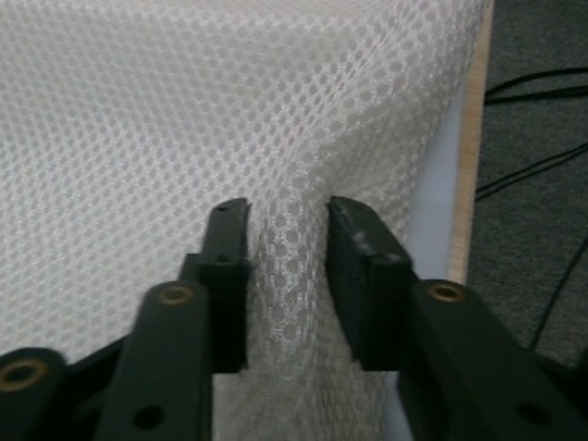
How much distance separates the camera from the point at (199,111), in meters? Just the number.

0.125

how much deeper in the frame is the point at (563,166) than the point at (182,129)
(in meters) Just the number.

0.717

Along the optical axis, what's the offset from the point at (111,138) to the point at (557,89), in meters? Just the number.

0.746

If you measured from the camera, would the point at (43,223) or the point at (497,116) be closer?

point at (43,223)

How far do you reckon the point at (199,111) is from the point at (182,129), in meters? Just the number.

0.008

